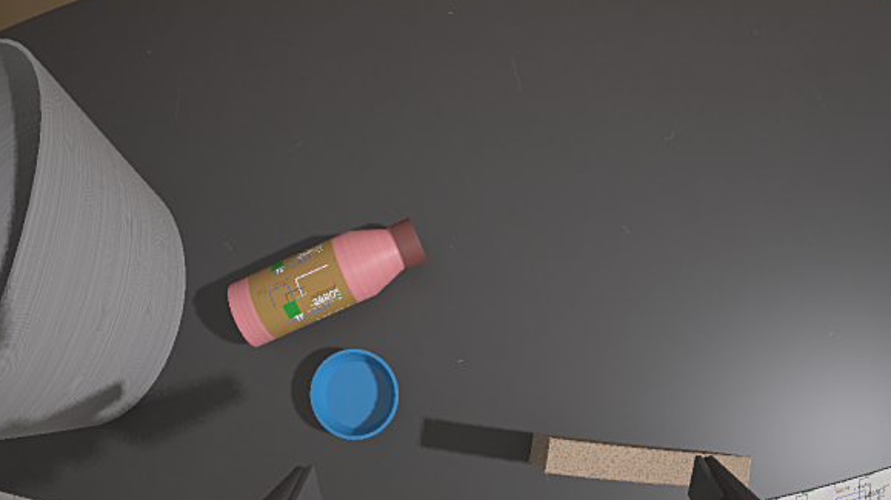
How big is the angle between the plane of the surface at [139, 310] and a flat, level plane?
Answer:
Roughly 84 deg
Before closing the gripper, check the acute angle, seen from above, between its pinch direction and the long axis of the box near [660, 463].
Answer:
Roughly 10 deg
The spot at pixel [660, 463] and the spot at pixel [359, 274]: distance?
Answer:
Roughly 0.203 m
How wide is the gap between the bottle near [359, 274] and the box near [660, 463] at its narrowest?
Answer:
Roughly 0.127 m
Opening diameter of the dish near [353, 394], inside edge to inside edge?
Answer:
Roughly 0.052 m
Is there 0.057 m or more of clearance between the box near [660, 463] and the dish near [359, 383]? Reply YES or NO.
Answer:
YES
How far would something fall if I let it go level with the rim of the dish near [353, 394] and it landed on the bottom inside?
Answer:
Roughly 0.013 m
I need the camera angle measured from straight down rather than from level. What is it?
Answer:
Roughly 18 deg
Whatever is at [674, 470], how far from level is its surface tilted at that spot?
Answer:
Roughly 0 deg
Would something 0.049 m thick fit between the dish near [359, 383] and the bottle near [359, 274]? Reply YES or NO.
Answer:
NO
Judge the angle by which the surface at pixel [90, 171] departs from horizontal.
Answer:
Roughly 86 deg
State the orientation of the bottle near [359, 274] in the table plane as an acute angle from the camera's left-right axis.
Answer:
Roughly 23 deg
